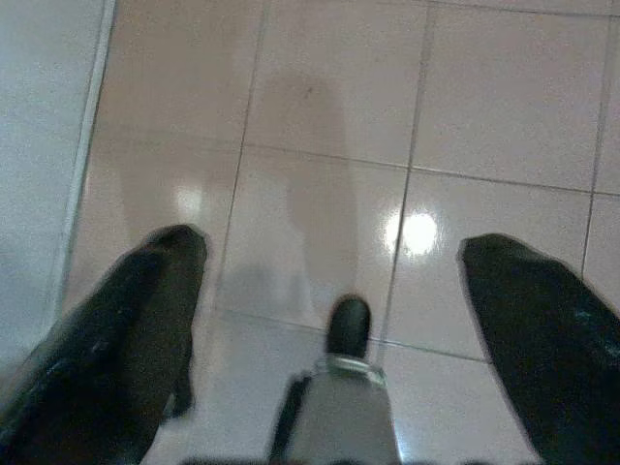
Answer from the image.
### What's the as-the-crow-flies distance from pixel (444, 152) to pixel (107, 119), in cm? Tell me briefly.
Straight-line distance, pixel (444, 152) to pixel (107, 119): 57.6 centimeters.

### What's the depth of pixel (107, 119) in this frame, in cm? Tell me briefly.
Measured from the camera, pixel (107, 119) is 68.2 centimeters away.

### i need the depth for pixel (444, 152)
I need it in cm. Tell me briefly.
Pixel (444, 152) appears at a camera distance of 63.1 centimeters.

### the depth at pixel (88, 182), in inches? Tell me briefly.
Pixel (88, 182) lies at roughly 27.0 inches from the camera.

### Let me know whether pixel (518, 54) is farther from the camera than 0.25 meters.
Yes.

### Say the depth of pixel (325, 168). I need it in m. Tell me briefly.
Pixel (325, 168) appears at a camera distance of 0.649 meters.

